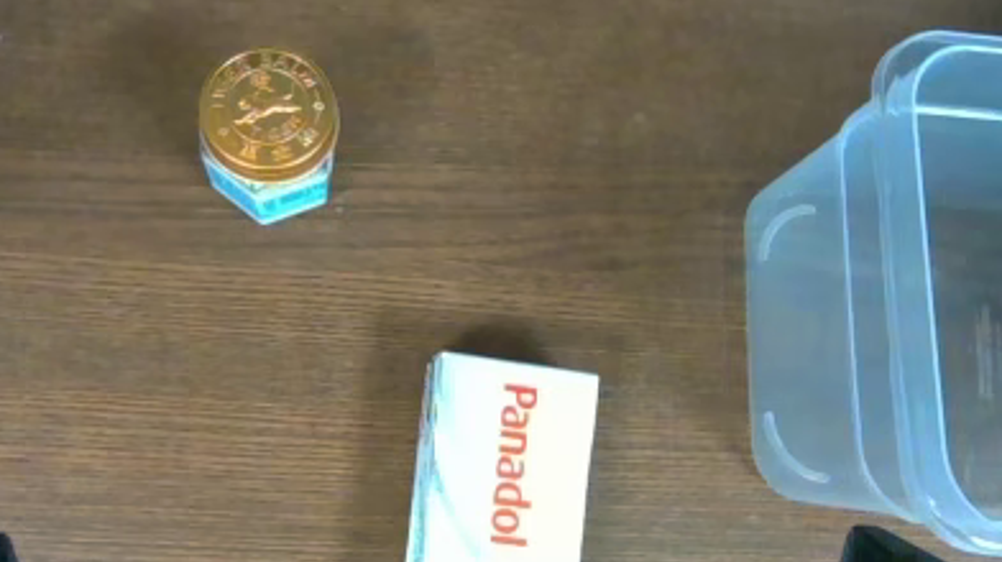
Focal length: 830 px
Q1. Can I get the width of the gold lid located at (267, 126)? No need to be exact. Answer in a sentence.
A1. I'd say 0.04 metres.

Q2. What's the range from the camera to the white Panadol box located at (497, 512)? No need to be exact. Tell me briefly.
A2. 0.24 metres, roughly.

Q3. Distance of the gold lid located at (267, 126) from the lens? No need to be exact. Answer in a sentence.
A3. The camera is 0.24 metres from the gold lid located at (267, 126).

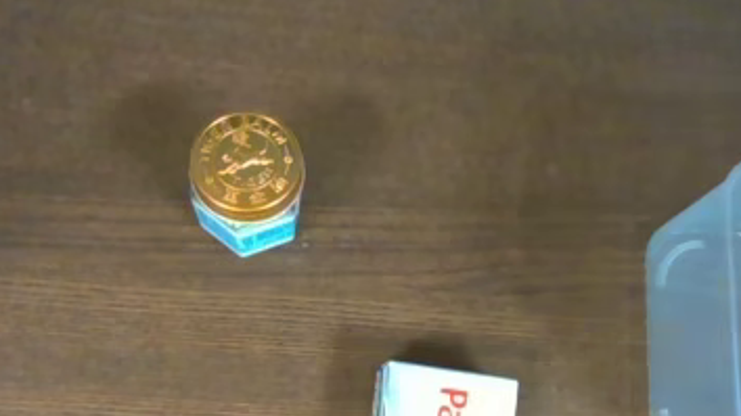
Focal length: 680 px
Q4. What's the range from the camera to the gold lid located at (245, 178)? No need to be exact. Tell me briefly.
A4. 0.24 metres, roughly.

